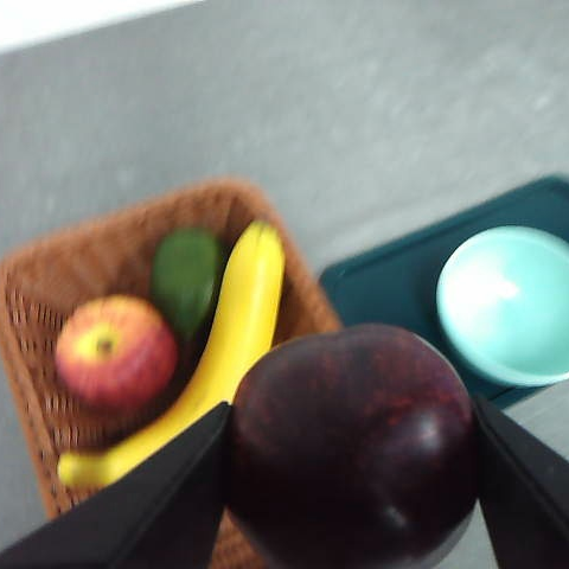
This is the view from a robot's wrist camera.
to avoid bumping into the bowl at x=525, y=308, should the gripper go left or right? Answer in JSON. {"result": "left"}
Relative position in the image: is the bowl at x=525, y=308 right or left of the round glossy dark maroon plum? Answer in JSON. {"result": "right"}
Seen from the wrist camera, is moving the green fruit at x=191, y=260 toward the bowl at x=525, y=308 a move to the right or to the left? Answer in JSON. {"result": "right"}
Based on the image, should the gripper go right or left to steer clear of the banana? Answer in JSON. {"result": "right"}
